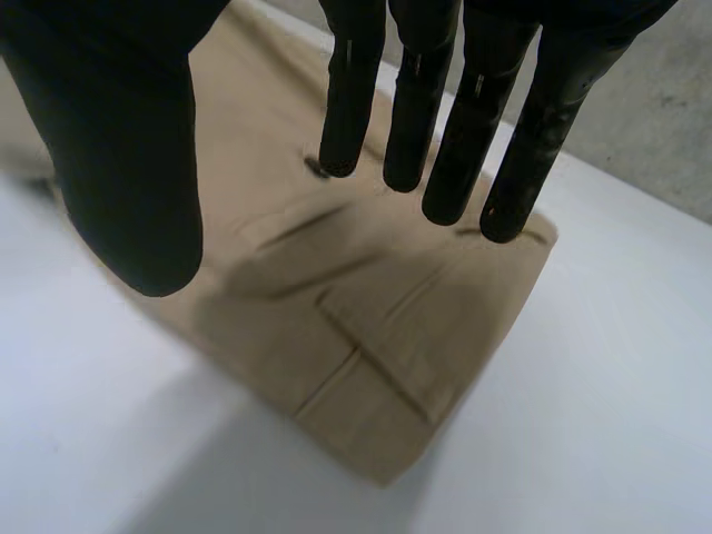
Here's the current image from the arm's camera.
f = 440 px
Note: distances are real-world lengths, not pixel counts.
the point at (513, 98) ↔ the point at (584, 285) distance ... 0.322 meters
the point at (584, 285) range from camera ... 0.419 meters
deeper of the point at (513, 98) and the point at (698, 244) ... the point at (513, 98)
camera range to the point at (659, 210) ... 0.564 meters
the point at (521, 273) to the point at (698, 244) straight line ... 0.304 meters
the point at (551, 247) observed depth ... 0.445 meters
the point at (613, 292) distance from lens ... 0.425 meters
